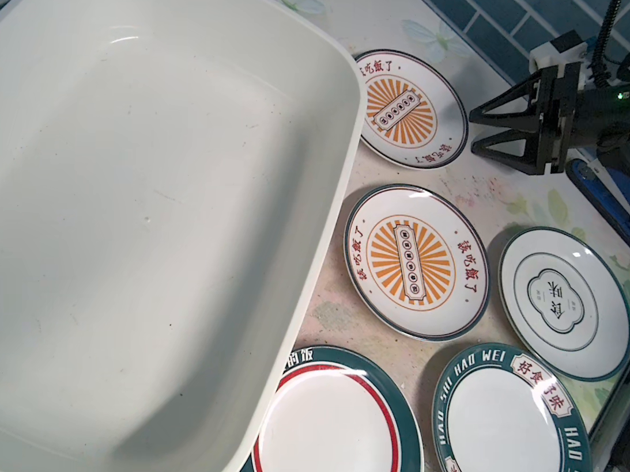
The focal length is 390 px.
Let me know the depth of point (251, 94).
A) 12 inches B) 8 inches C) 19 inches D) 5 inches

C

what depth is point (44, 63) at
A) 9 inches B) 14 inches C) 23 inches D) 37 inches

B

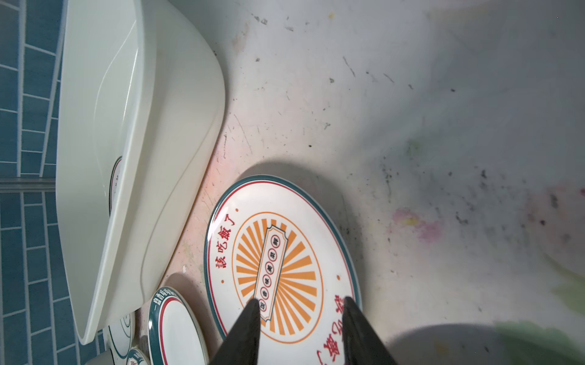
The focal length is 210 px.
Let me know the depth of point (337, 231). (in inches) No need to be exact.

5 inches

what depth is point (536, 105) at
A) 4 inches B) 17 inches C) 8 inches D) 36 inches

A

